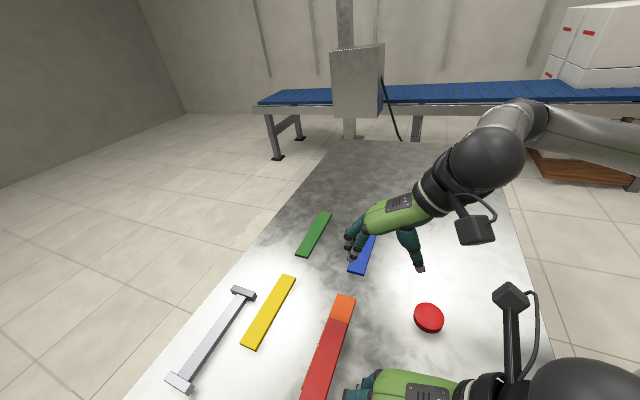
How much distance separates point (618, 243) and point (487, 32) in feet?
10.566

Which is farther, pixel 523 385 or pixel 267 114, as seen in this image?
pixel 267 114

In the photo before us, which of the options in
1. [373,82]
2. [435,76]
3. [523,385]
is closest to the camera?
[523,385]

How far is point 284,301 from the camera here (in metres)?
0.752

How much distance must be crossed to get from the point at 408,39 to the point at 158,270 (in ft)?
15.154

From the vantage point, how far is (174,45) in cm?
557.8

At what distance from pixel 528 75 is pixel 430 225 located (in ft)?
13.734

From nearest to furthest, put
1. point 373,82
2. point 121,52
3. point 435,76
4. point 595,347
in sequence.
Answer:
point 595,347 < point 373,82 < point 435,76 < point 121,52

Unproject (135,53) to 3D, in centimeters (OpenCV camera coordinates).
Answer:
(-418.4, -332.2, 538.7)

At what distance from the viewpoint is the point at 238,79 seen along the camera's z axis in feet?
17.867

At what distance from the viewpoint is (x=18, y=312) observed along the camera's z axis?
1875mm

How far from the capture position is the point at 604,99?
6.336 feet

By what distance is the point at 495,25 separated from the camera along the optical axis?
11.016 feet

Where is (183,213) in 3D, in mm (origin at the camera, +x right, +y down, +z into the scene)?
(-1564, 155, 2722)

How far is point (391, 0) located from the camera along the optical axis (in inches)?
142.96

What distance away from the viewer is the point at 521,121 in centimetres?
36.6

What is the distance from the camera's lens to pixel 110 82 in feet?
16.558

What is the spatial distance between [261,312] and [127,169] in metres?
4.521

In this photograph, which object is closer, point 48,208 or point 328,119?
point 48,208

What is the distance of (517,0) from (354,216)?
422.6 cm

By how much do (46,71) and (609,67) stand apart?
7.679 metres

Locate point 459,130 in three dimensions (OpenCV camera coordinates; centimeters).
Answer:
(216.0, -107.6, 367.8)

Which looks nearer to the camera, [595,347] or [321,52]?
[595,347]
